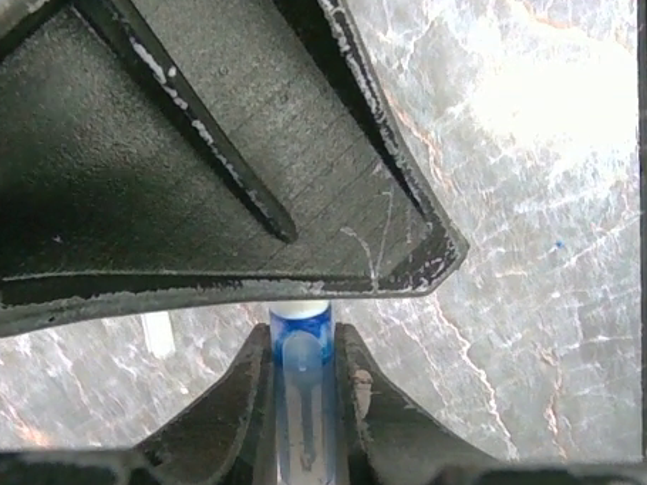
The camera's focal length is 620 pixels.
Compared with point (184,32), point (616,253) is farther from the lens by 19cm.
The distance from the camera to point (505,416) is 31cm.
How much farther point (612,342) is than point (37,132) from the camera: 21cm.
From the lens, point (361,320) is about 30cm away.
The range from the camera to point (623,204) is 26cm.
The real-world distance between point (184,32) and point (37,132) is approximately 2cm.
